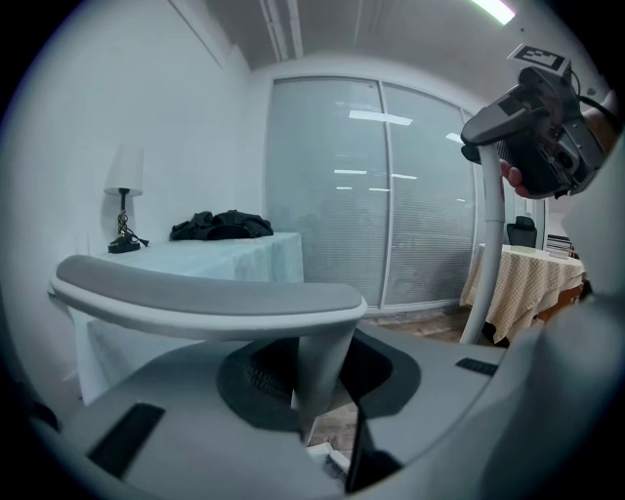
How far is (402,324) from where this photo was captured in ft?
3.456

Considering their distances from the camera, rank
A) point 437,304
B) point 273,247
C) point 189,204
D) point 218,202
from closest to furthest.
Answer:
point 273,247, point 189,204, point 218,202, point 437,304

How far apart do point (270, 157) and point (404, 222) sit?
1264 millimetres

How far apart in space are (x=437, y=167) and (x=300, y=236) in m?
1.436

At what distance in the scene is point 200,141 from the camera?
651 mm

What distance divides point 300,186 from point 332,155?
0.365 meters

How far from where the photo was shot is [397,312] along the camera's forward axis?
4.033ft

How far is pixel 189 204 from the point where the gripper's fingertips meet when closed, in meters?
0.959

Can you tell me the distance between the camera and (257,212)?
1.147 metres

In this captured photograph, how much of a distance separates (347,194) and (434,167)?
2.968 ft

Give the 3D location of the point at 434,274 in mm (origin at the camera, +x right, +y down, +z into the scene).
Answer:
(1168, 250, 1192)

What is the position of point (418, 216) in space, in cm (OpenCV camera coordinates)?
(91.4, -29.0, 111.8)

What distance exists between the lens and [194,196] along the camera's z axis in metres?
0.701

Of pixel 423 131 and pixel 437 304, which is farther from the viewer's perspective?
pixel 437 304

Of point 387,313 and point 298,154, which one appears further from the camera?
point 387,313

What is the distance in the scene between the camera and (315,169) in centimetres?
109.8

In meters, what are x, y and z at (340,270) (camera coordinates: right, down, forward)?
(0.222, 0.176, 1.229)

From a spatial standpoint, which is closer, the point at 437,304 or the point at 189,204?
the point at 189,204

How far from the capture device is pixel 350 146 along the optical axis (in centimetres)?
105.3

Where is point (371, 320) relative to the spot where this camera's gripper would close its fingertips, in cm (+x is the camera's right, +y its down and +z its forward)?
(49.2, 57.0, 105.1)

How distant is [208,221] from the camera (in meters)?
0.718

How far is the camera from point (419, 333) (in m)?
0.910

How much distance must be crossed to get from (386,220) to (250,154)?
49.92 inches

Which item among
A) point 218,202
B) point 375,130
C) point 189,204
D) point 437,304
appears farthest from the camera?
point 437,304

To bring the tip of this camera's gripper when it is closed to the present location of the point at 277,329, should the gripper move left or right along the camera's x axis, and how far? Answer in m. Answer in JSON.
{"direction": "left", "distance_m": 0.022}

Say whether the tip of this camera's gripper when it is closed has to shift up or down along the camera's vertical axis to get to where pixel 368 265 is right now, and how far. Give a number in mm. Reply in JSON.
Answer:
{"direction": "down", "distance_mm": 83}

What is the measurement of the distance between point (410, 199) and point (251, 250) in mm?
1305
